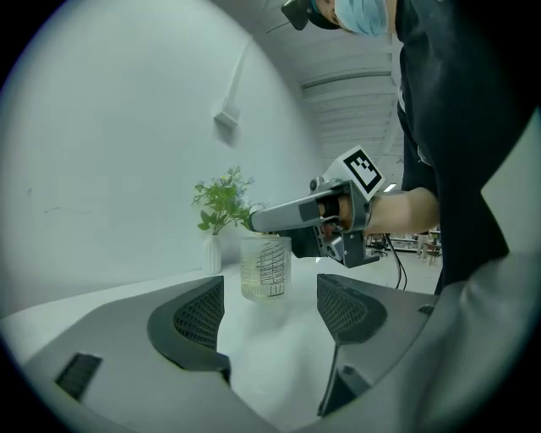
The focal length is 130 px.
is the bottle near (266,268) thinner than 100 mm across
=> yes
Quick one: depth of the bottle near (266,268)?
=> 139 mm
